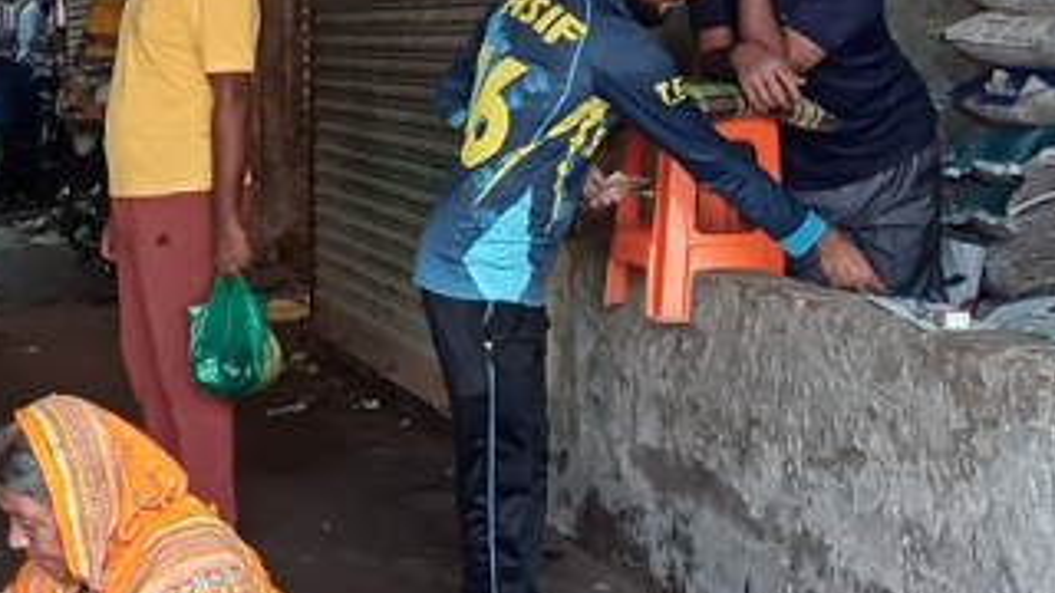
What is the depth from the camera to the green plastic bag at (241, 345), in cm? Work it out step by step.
Edges: (238, 274), (238, 400)
Real size parallel to the image plane ≈ 34.0 cm
Size in the image = 400 − 274 = 126 px
Focal length ≈ 2080 px
Depth = focal length × real size ÷ size in the image = 2080 × 34.0 ÷ 126 = 561.3 cm
